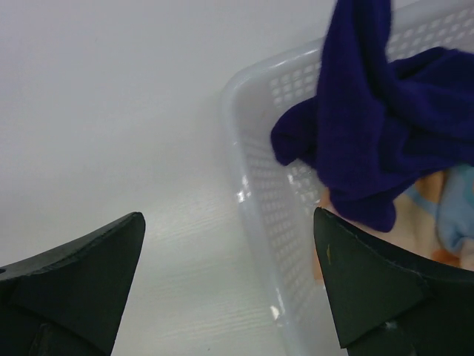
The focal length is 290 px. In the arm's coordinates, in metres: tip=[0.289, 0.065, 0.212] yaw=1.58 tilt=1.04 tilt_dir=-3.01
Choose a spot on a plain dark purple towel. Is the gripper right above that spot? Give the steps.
Plain dark purple towel: at (384, 125)
Where the gripper would land: (254, 220)
Error right in the picture ≈ 0.103 m
Error up in the picture ≈ 0.072 m
Picture right, in the arm's axes = (cos(yaw), sin(yaw)) = (cos(1.58), sin(1.58)) = (-0.009, 1.000)
Picture up, in the arm's axes = (-sin(yaw), cos(yaw)) = (-1.000, -0.009)
Move = error right × picture right + error up × picture up = 0.103 × (-0.009, 1.000) + 0.072 × (-1.000, -0.009) = (-0.073, 0.102) m
New position = tip + move = (0.289, 0.065) + (-0.073, 0.102) = (0.216, 0.167) m
Length of the move = √((-0.073)² + 0.102²) = 0.125 m
Lined up (within 0.02 m)? 0.125 ≥ 0.02, so no
